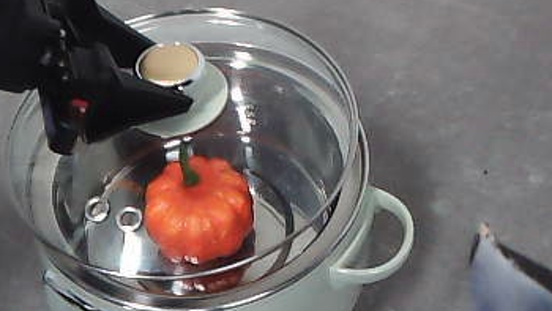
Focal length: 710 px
gripper goes 70 cm forward, fingertips past the orange pumpkin? Reply YES or NO.
YES

Quick one: left or right to line the gripper up with the orange pumpkin?
left

